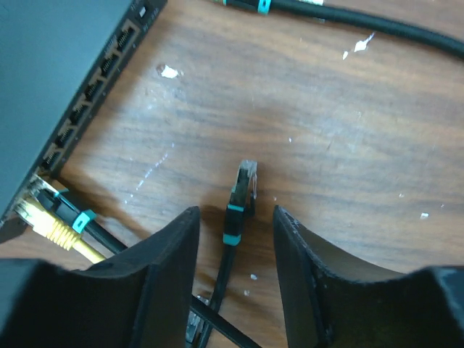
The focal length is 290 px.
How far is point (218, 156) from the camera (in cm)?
15.3
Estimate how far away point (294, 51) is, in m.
0.142
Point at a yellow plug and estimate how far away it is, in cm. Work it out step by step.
Pixel: (46, 224)
Endpoints: (53, 242), (67, 224)
Apparent span = sqrt((67 - 53)^2 + (242 - 224)^2) = 23 px
Physical span ≈ 1.2 cm
Distance from the camera = focal length * physical span / apparent span = 290 * 1.2 / 23 = 15.1 cm
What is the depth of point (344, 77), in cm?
14.2
